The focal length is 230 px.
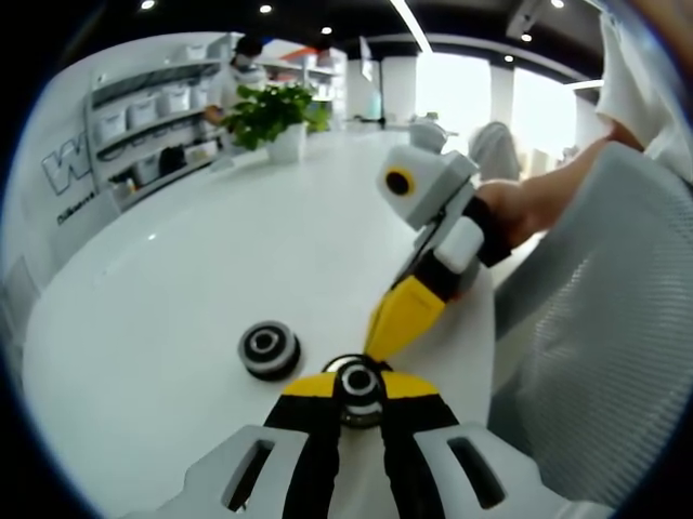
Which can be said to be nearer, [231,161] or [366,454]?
[366,454]

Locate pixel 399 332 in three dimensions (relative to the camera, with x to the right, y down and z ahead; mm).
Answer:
(24, 36, 117)

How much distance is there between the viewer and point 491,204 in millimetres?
165

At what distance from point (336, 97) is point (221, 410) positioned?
15.400 ft

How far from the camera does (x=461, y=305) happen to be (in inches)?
7.35

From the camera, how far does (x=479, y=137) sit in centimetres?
72.8

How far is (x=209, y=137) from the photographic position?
2.105 m

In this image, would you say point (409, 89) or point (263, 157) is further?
point (409, 89)

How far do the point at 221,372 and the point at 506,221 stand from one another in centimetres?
26.5

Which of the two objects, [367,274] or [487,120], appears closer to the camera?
[367,274]

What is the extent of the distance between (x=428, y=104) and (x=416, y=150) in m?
5.229

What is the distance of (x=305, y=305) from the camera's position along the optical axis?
0.640 ft

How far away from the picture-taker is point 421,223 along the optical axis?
19.7 cm

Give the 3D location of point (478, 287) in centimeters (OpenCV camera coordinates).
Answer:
(12.3, 2.2, 20.4)

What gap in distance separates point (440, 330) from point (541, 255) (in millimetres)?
117

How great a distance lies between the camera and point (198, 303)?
19.6cm

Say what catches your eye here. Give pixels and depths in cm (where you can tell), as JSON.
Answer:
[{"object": "grey mesh chair", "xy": [606, 325]}, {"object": "thin black rubber ring", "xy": [338, 360]}, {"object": "small metal wheel", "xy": [357, 378], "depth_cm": 12.1}]

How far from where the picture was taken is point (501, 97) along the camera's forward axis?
309.5 cm
